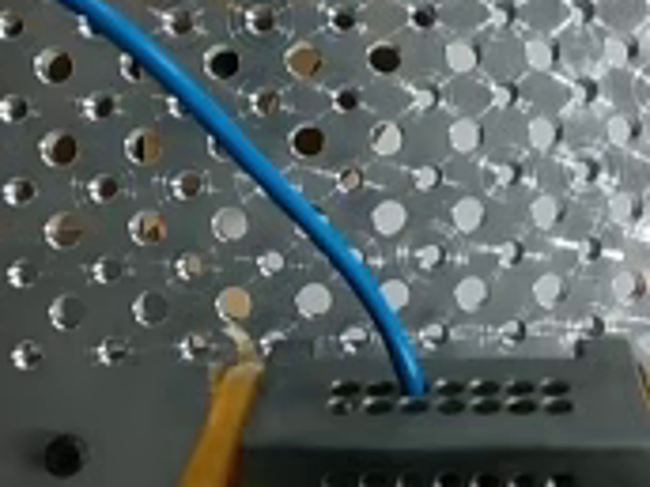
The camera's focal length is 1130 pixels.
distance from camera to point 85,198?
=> 0.28 m.
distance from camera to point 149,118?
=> 0.28 m.
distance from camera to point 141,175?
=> 0.28 m.
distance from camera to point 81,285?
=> 0.29 m.
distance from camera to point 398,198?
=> 0.28 m.
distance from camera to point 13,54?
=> 0.28 m.
